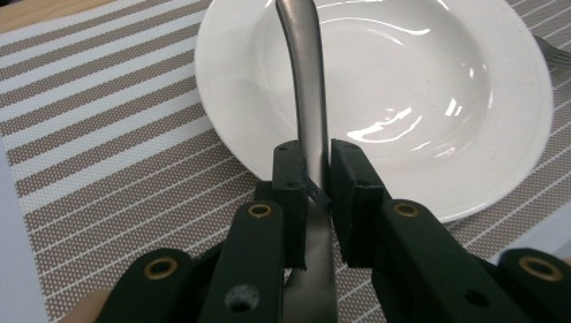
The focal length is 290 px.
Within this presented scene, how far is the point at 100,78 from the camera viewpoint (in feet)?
0.67

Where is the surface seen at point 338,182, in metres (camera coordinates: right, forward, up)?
(0.017, 0.093, -0.007)

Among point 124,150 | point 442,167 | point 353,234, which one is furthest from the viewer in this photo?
point 124,150

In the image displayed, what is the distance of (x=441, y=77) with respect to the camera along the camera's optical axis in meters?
0.20

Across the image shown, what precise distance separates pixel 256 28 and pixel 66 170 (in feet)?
0.49

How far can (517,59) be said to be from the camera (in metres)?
0.18

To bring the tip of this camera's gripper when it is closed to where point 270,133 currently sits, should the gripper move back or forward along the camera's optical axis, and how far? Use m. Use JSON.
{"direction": "forward", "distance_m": 0.050}

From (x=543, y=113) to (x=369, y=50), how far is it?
4.41 inches

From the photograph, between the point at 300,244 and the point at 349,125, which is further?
the point at 349,125

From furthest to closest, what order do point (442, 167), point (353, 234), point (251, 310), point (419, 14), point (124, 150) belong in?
point (419, 14)
point (124, 150)
point (442, 167)
point (353, 234)
point (251, 310)

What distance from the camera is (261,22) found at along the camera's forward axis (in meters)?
0.20

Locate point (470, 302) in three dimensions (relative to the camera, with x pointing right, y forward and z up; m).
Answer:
(0.032, 0.049, -0.024)

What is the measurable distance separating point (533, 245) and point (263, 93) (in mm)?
185

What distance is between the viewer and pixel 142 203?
171 millimetres

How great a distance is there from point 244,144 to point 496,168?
133 millimetres

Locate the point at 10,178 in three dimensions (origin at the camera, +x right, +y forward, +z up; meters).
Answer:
(-0.165, 0.174, -0.010)

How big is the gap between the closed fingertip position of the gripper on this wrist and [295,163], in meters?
0.02

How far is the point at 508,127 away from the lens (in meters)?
0.17

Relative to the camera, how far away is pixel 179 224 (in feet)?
0.55

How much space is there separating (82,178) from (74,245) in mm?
40

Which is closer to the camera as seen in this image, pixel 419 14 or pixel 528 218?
pixel 528 218

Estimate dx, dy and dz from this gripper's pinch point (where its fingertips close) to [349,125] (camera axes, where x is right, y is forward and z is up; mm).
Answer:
(32, 78, 25)

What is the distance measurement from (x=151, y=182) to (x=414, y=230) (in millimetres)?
156

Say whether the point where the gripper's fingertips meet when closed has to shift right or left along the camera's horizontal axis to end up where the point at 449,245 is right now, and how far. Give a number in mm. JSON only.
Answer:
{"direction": "right", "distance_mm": 24}

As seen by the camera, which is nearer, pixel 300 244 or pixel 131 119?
pixel 300 244

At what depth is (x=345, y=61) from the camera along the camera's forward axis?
0.21 metres

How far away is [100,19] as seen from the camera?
225 millimetres
